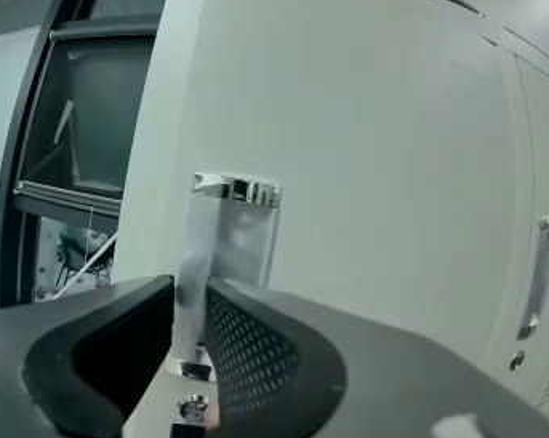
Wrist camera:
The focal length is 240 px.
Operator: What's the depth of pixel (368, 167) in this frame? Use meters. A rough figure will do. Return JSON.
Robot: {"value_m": 0.15}
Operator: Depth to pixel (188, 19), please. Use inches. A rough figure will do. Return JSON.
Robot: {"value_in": 5}
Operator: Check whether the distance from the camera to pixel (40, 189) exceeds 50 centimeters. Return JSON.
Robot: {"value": true}
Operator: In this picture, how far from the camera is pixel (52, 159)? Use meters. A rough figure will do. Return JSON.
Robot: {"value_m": 0.82}
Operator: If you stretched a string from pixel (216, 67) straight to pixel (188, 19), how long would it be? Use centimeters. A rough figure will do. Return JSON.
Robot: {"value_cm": 4}
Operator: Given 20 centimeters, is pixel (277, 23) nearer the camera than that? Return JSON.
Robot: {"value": true}
